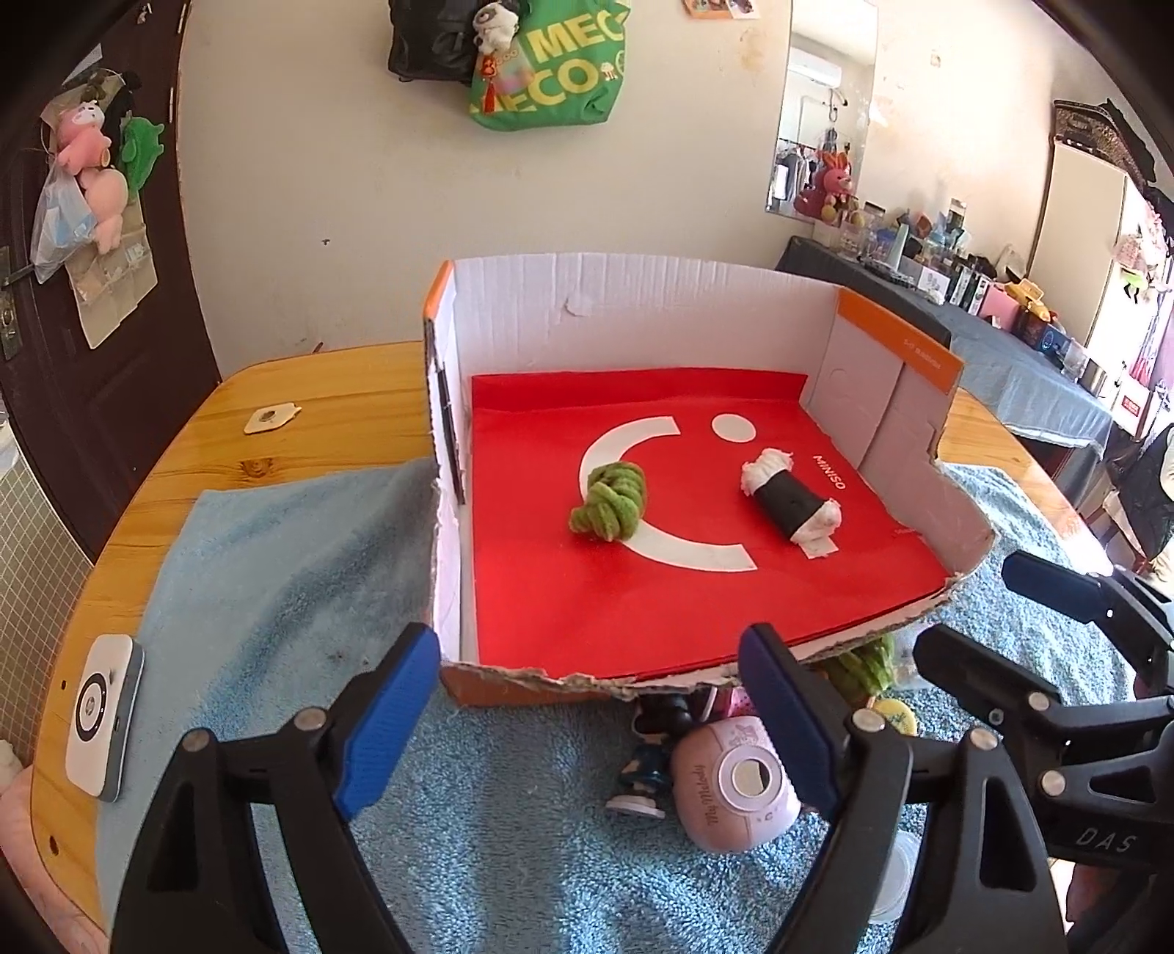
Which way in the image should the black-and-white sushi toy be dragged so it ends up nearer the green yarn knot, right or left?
left

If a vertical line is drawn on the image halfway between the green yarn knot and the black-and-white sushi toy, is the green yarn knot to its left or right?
left

